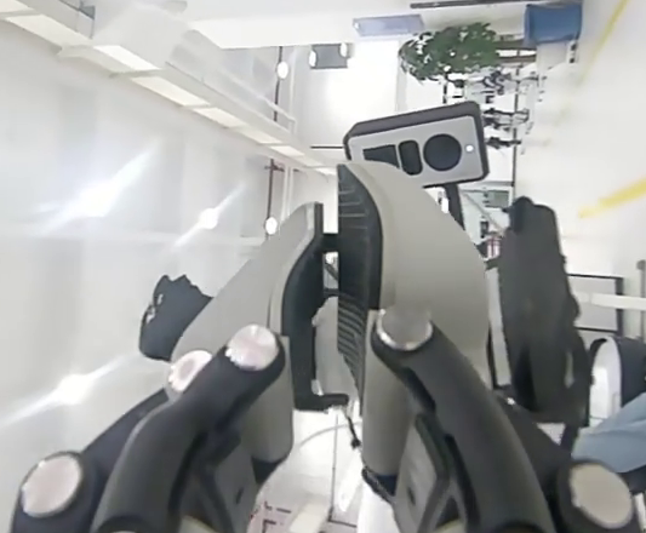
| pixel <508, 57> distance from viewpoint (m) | 5.150 |
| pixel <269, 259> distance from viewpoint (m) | 0.109 |
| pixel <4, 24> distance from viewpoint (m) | 4.382 |
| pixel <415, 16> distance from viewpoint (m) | 4.905 |
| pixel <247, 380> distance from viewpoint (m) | 0.086 |
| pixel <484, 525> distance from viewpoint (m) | 0.068 |
